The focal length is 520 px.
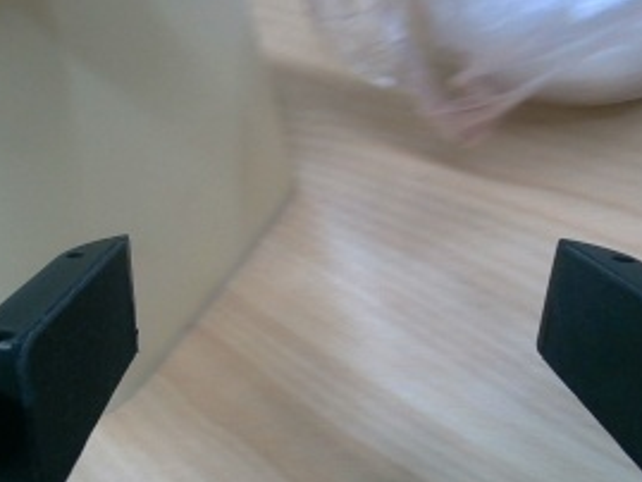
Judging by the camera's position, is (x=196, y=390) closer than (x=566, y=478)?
No

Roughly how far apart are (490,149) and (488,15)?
0.059m

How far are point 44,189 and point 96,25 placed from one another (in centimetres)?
4.4

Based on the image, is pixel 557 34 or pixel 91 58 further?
pixel 557 34

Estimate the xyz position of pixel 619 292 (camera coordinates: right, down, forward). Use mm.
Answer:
(45, 8, 81)

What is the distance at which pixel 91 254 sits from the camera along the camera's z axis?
0.282ft

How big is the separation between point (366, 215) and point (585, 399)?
12.5 cm

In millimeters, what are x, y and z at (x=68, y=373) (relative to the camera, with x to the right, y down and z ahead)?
(-36, 19, 71)

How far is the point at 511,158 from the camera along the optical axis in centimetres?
20.9

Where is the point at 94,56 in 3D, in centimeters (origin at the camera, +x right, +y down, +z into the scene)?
(-5.7, -4.6, 12.6)

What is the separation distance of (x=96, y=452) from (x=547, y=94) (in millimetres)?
200

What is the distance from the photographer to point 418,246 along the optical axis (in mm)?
191

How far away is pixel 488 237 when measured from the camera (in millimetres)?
188

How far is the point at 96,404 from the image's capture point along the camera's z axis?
80 millimetres

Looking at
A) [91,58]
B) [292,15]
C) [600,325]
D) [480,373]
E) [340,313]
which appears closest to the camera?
[600,325]

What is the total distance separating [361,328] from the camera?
0.576 feet

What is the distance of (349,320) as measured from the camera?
17.8 centimetres

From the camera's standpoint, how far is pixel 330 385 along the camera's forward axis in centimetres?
16.5

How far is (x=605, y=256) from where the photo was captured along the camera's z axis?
9.0cm

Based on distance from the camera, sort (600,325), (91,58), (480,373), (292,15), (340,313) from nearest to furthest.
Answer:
(600,325)
(91,58)
(480,373)
(340,313)
(292,15)

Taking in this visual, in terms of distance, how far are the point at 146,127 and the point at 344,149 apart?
0.331ft

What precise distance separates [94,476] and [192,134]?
0.116 metres

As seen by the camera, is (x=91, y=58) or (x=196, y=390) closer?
(x=91, y=58)
